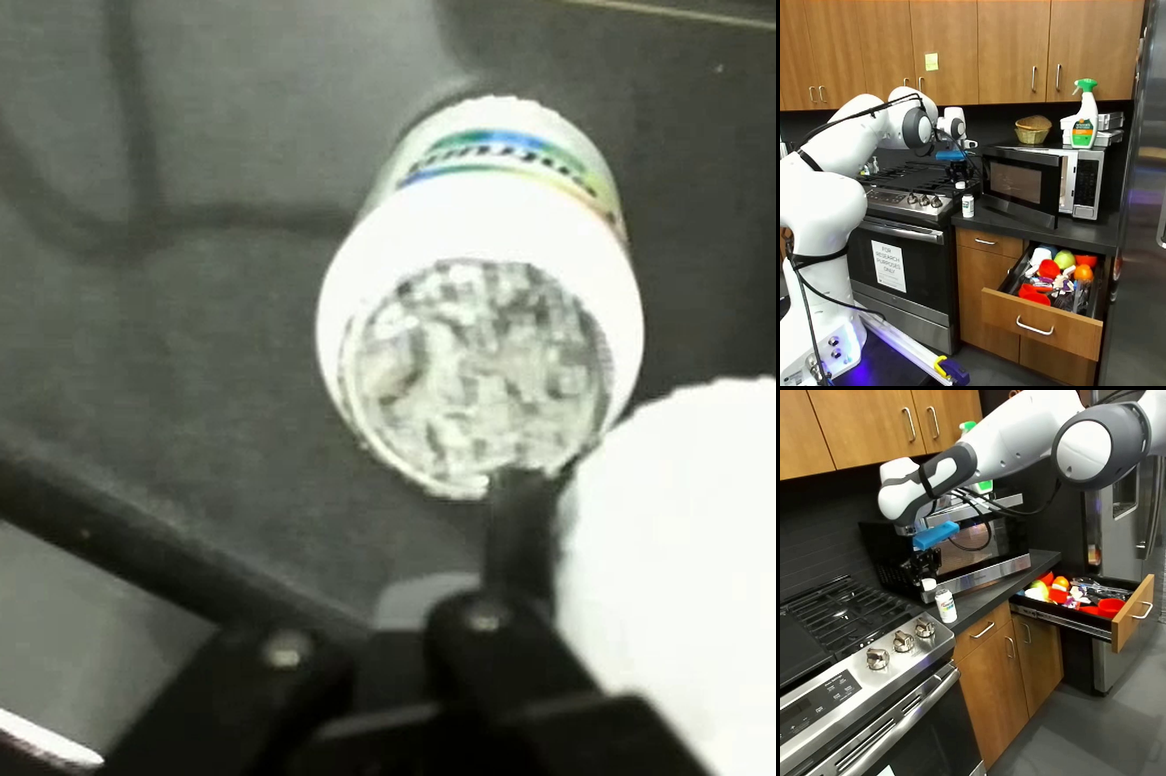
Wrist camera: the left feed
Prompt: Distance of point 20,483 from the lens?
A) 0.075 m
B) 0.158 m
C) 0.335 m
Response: C)

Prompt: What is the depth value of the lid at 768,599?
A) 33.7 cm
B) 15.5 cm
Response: B)

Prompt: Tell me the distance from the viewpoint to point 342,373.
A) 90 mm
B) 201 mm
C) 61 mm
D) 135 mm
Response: B)

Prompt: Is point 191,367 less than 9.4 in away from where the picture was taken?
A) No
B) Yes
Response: A)

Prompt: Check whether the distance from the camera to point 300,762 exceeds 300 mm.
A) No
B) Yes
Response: A)

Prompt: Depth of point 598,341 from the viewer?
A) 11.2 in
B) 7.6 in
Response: B)

